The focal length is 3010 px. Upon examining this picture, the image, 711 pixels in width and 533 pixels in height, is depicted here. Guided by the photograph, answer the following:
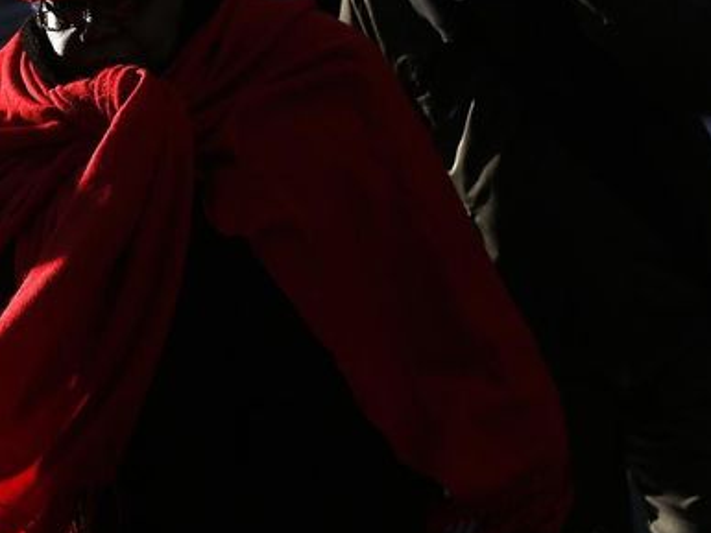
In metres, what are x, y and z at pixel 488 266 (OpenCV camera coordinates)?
(0.20, 0.00, 4.50)

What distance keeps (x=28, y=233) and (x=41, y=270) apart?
0.13 meters

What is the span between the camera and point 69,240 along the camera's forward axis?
4384 mm

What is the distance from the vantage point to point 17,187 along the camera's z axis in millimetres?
4556

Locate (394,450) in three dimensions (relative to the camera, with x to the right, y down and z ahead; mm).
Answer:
(57, 270, 4399)

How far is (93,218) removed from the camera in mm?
4383

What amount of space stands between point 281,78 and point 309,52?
8 centimetres

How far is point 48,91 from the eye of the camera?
4.54 meters

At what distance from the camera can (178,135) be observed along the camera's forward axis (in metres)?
4.39

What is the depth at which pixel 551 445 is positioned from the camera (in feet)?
14.9

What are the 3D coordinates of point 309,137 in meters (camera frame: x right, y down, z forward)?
(-0.07, -0.19, 4.49)

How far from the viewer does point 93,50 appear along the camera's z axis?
4.48 metres

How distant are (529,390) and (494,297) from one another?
0.50 feet

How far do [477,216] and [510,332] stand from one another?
0.55m

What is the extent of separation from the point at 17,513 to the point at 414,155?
793 millimetres

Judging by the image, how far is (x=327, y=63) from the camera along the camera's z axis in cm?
455

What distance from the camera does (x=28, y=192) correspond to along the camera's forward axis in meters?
4.52

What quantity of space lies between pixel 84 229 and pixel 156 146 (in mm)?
161
